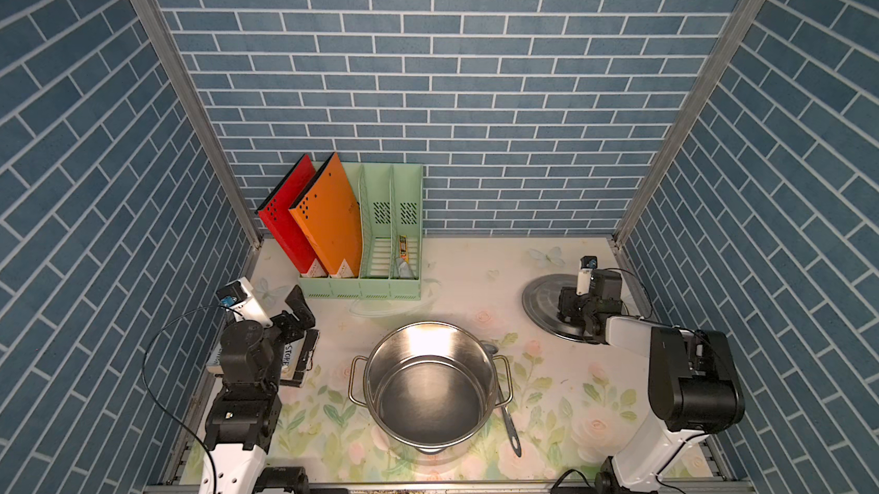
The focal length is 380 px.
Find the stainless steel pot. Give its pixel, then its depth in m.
(430, 387), 0.926 m
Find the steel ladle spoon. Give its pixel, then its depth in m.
(513, 437), 0.840 m
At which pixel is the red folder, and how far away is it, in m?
(275, 216), 0.888 m
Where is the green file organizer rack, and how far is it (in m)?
(391, 248), 1.161 m
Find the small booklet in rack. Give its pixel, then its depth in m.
(405, 270), 1.119 m
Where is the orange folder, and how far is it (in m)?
(328, 208), 0.917 m
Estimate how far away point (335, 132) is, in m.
0.986
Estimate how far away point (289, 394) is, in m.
0.901
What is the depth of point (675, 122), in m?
0.965
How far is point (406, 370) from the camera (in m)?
0.927
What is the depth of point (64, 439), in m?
0.597
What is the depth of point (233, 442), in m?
0.490
